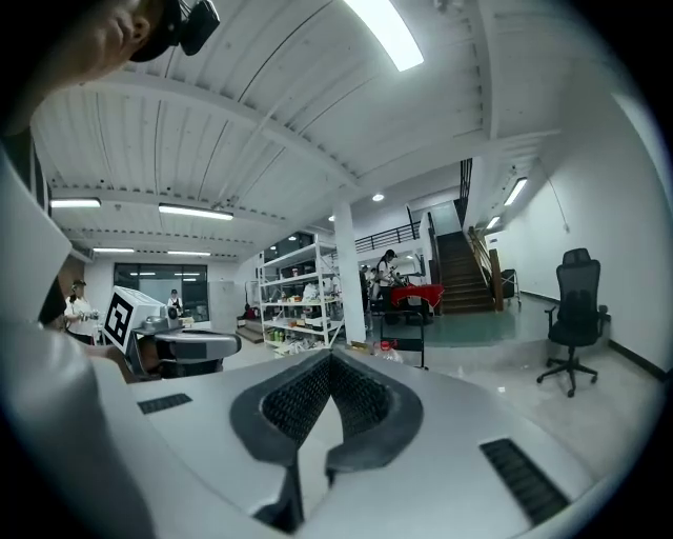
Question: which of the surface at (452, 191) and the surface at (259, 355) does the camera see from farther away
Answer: The surface at (452, 191)

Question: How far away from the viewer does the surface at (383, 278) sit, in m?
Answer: 3.36 metres

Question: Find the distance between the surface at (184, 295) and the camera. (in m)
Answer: 4.45 metres

